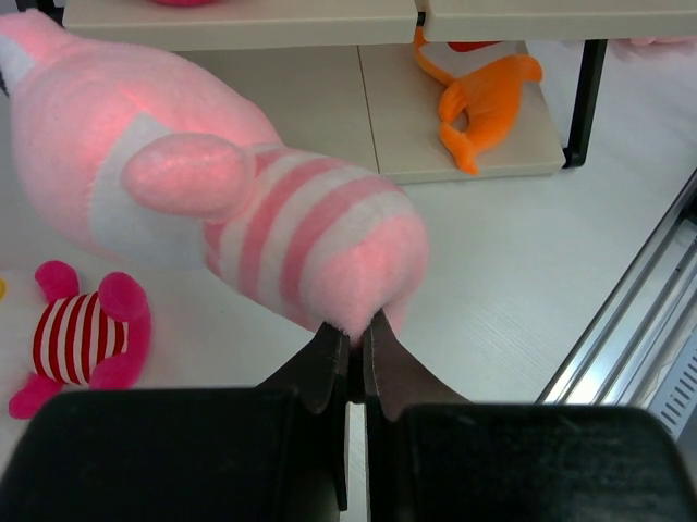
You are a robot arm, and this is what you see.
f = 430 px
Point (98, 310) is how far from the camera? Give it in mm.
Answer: 375 millimetres
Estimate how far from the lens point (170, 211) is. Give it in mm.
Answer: 123 millimetres
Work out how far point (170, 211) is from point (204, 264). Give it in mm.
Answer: 33 millimetres
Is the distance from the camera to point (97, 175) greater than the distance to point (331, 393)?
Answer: yes
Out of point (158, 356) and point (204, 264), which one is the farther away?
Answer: point (158, 356)
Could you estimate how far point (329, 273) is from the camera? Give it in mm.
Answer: 118 millimetres
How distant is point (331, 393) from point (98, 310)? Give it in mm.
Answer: 375 millimetres
